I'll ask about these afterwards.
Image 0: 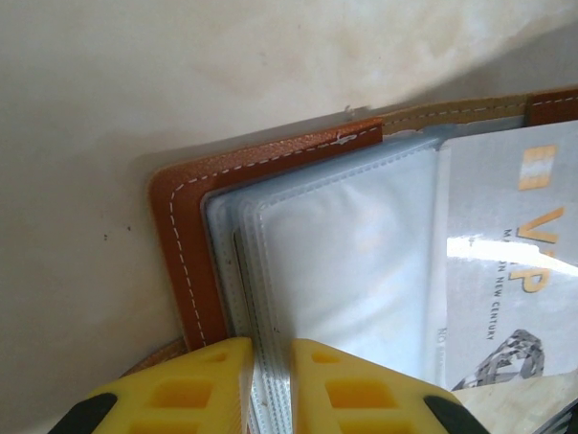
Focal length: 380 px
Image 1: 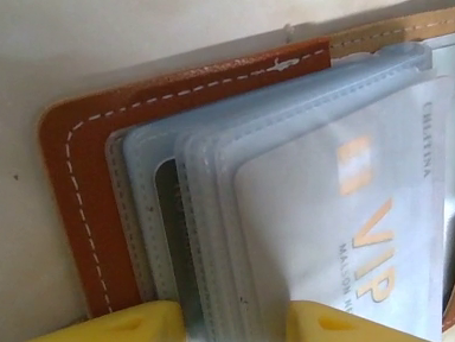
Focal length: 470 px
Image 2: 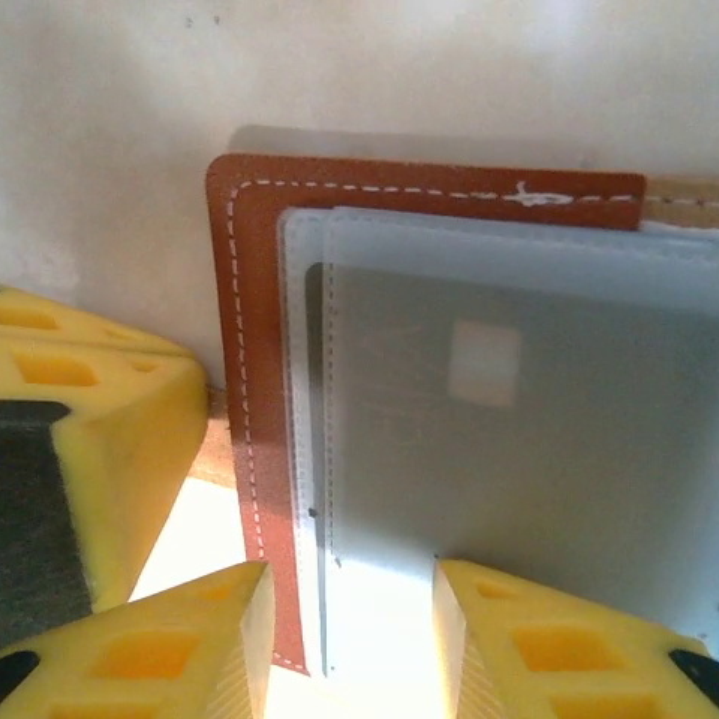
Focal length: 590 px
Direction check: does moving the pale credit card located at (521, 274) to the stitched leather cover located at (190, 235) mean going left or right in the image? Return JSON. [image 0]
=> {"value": "left"}
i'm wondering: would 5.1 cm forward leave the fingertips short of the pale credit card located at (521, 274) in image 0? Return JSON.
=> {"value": false}
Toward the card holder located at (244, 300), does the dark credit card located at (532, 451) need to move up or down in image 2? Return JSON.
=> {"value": "up"}
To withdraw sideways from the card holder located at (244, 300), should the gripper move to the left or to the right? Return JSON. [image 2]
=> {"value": "right"}
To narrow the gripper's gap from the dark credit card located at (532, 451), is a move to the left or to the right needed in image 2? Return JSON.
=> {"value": "right"}
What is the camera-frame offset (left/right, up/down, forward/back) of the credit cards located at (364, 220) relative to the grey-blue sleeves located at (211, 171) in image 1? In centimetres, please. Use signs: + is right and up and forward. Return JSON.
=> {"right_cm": 3.1, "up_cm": -1.1, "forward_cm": 2.0}
